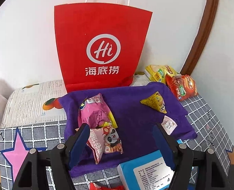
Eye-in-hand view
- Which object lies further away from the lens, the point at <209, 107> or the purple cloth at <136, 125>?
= point at <209, 107>
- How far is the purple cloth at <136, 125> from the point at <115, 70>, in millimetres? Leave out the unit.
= 166
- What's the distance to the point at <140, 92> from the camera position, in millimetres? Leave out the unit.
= 346
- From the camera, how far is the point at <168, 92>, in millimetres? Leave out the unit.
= 348
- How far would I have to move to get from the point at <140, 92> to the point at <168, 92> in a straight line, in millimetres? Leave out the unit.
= 106
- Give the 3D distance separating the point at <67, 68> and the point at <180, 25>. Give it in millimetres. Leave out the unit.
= 517
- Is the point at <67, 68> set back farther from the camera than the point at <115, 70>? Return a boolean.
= false
